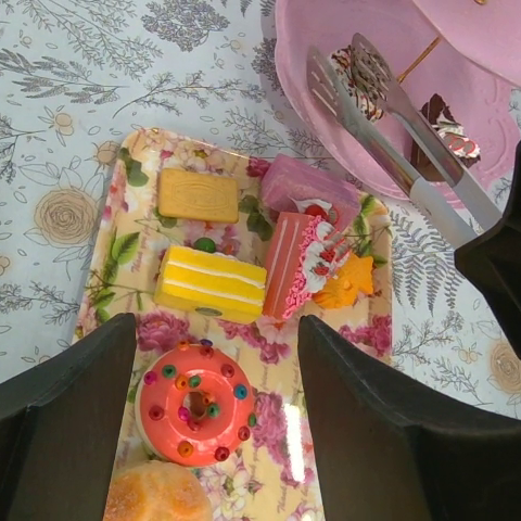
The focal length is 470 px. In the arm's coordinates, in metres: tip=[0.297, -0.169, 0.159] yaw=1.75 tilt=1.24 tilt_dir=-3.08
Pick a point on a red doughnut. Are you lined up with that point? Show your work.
Red doughnut: pixel (194, 417)
Spot straight below the gripper: (148, 369)
Offset right in the picture ≈ 0.029 m
Offset up in the picture ≈ -0.025 m
Picture right, in the arm's axes = (cos(yaw), sin(yaw)) = (cos(1.75), sin(1.75)) = (-0.178, 0.984)
Picture up, in the arm's axes = (-sin(yaw), cos(yaw)) = (-0.984, -0.178)
Move = offset right × picture right + offset up × picture up = 0.029 × (-0.178, 0.984) + (-0.025) × (-0.984, -0.178) = (0.019, 0.033) m
Target = tip + move = (0.297, -0.169) + (0.019, 0.033) = (0.316, -0.136) m
Distance to move = √(0.019² + 0.033²) = 0.038 m
Lined up (within 0.02 m)? 0.038 ≥ 0.02, so no
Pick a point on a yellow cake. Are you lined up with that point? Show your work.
Yellow cake: pixel (211, 284)
Spot straight below the gripper: (148, 369)
Offset right in the picture ≈ 0.034 m
Offset up in the picture ≈ 0.052 m
Picture right, in the arm's axes = (cos(yaw), sin(yaw)) = (cos(1.75), sin(1.75)) = (-0.178, 0.984)
Picture up, in the arm's axes = (-sin(yaw), cos(yaw)) = (-0.984, -0.178)
Move = offset right × picture right + offset up × picture up = 0.034 × (-0.178, 0.984) + 0.052 × (-0.984, -0.178) = (-0.057, 0.024) m
Target = tip + move = (0.297, -0.169) + (-0.057, 0.024) = (0.240, -0.145) m
Distance to move = √((-0.057)² + 0.024²) = 0.062 m
Lined up (within 0.02 m)? 0.062 ≥ 0.02, so no
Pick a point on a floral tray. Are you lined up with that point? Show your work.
Floral tray: pixel (262, 487)
Spot straight below the gripper: (148, 369)
Offset right in the picture ≈ 0.078 m
Offset up in the picture ≈ -0.065 m
Picture right, in the arm's axes = (cos(yaw), sin(yaw)) = (cos(1.75), sin(1.75)) = (-0.178, 0.984)
Picture up, in the arm's axes = (-sin(yaw), cos(yaw)) = (-0.984, -0.178)
Move = offset right × picture right + offset up × picture up = 0.078 × (-0.178, 0.984) + (-0.065) × (-0.984, -0.178) = (0.050, 0.088) m
Target = tip + move = (0.297, -0.169) + (0.050, 0.088) = (0.347, -0.081) m
Distance to move = √(0.050² + 0.088²) = 0.101 m
Lined up (within 0.02 m)? 0.101 ≥ 0.02, so no
